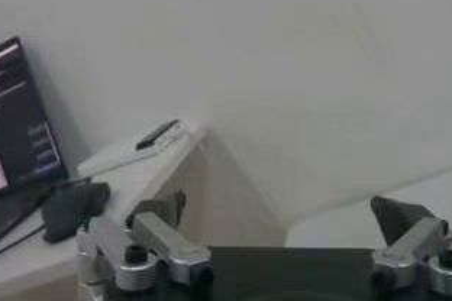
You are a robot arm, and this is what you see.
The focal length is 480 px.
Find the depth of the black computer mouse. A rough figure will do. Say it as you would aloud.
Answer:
Twenty inches
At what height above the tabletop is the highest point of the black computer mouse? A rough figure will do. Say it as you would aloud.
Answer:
Ten inches
